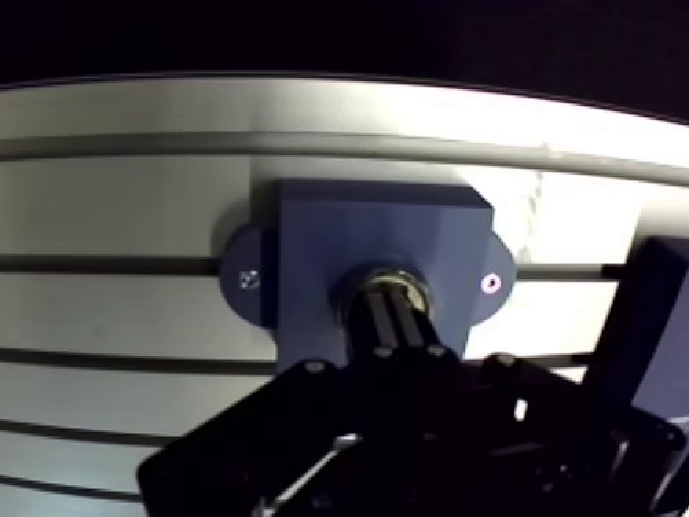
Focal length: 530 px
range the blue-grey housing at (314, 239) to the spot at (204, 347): 79 millimetres.
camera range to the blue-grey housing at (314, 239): 178 millimetres.
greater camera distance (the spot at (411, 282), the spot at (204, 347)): The spot at (204, 347).
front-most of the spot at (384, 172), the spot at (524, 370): The spot at (524, 370).
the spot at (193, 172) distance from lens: 187 millimetres.
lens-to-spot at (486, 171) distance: 199 millimetres.
